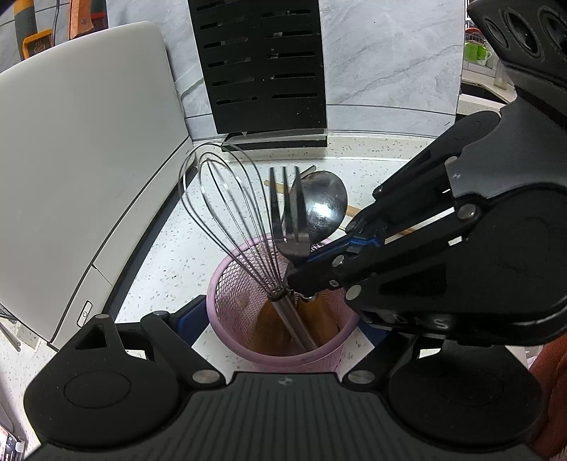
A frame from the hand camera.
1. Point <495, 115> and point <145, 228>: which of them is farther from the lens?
point <145, 228>
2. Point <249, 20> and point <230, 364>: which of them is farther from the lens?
point <249, 20>
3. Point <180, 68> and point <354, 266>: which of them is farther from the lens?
point <180, 68>
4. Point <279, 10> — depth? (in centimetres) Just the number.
23.1
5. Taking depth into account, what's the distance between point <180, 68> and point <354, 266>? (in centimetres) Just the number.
40.9
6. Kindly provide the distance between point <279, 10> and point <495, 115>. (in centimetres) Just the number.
27.6
